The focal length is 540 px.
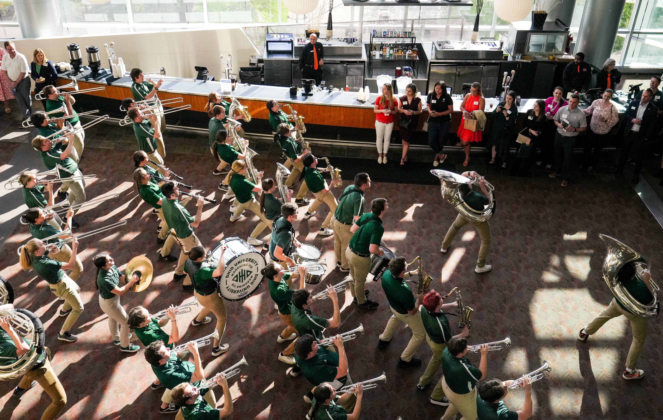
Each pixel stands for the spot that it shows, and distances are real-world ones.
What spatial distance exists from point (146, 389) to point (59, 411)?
2.60 feet

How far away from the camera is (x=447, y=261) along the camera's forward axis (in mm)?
7117

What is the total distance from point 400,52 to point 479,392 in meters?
9.48

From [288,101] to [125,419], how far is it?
583cm

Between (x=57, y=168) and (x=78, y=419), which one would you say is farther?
(x=57, y=168)

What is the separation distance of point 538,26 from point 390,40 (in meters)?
3.27

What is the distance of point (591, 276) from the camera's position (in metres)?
6.89

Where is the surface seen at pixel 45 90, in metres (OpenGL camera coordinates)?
(-4.29, 1.80, -8.05)

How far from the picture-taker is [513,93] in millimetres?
8266

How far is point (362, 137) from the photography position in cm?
959

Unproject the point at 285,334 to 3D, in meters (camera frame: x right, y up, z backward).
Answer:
(-0.50, -1.34, -5.81)

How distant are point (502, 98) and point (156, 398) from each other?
282 inches

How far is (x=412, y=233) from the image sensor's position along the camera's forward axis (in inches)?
300

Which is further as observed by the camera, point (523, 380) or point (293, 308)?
point (293, 308)

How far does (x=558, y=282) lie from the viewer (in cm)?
680

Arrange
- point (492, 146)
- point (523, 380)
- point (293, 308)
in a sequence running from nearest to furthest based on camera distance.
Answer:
point (523, 380), point (293, 308), point (492, 146)

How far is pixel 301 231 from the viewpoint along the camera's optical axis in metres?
7.70

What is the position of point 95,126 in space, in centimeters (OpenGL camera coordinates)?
(-454, 160, -1033)

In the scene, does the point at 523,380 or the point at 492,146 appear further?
the point at 492,146

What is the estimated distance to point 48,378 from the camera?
4820 millimetres

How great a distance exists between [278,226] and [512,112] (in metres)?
4.70

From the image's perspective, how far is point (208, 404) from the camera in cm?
422

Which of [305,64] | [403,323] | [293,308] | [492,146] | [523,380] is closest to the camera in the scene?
[523,380]
